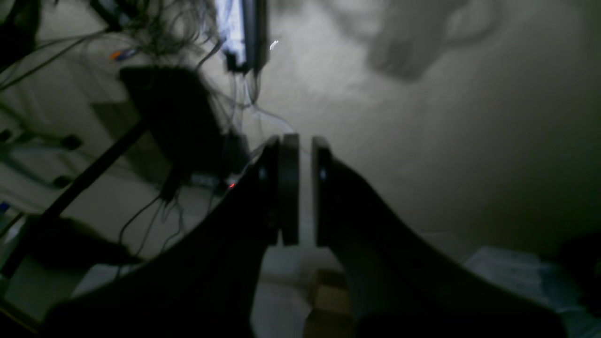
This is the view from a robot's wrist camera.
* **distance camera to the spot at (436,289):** 5 cm
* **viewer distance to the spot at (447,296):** 5 cm
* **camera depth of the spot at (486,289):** 5 cm
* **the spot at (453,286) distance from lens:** 5 cm
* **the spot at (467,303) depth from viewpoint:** 5 cm
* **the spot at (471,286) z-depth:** 5 cm
